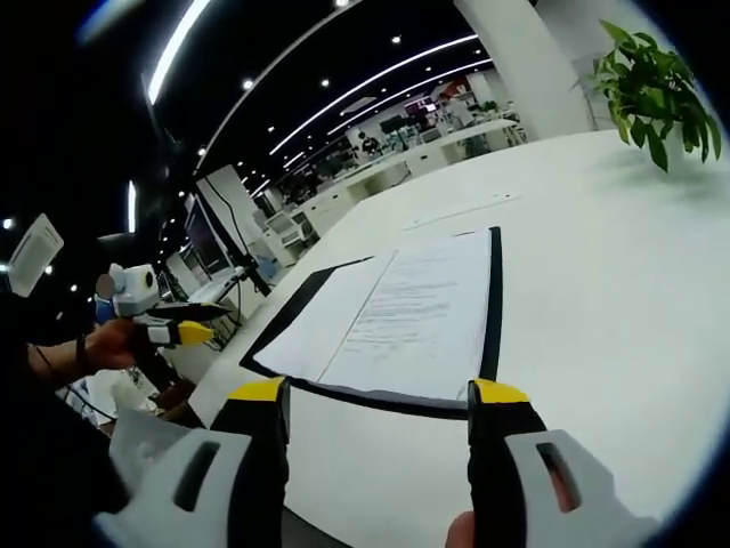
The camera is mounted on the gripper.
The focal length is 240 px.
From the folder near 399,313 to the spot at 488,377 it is 15.1cm.
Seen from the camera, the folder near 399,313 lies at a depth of 31.1cm.
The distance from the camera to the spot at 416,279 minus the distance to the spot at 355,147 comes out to -474.3cm.
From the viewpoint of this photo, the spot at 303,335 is 39.6cm away.
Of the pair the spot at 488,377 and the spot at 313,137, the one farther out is the spot at 313,137.
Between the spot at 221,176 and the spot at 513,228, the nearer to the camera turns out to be the spot at 513,228.
